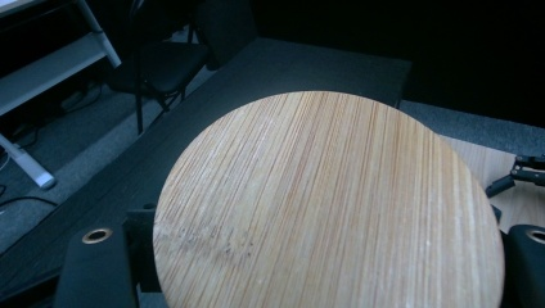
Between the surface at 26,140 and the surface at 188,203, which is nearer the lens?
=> surface at 188,203
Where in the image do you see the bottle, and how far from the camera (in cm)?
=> no bottle in view
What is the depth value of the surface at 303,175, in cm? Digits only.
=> 7.2
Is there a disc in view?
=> yes
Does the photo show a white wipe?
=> no
